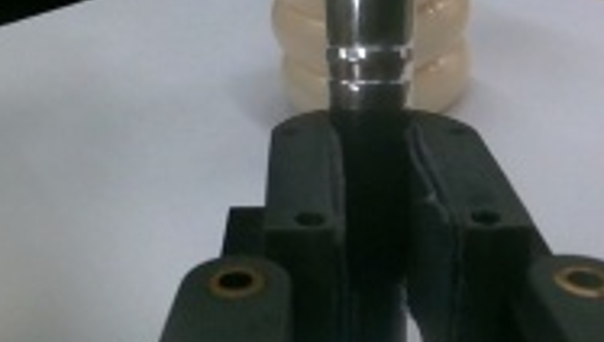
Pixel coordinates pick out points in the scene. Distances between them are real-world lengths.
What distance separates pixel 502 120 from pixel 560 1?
14.4 cm

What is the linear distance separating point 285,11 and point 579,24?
194mm

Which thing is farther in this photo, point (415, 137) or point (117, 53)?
point (117, 53)

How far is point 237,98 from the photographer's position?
16.05 inches

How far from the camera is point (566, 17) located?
430 mm

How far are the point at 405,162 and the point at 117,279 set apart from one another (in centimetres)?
23.6

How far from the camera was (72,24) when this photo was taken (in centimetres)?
53.4

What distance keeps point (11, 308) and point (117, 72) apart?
0.200 m

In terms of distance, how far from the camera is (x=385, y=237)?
0.089 m

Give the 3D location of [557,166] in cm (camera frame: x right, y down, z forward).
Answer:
(11.6, -0.3, 31.9)

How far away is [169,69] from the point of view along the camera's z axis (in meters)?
0.447

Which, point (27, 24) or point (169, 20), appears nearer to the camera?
point (169, 20)

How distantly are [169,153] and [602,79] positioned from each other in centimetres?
23.3

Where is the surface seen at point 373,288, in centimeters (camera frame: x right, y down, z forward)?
(0.9, 1.5, 9.0)

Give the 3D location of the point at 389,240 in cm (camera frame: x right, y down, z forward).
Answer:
(1.1, 0.9, 8.9)

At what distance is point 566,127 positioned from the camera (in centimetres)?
34.1

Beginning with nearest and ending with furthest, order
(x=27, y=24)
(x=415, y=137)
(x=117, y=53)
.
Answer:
(x=415, y=137) < (x=117, y=53) < (x=27, y=24)

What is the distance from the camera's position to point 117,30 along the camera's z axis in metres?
0.510

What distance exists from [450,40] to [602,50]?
11.4 centimetres

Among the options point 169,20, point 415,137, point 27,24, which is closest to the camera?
point 415,137

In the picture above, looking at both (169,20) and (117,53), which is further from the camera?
(169,20)

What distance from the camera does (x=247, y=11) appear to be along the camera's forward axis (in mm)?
505

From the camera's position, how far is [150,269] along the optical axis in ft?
0.991
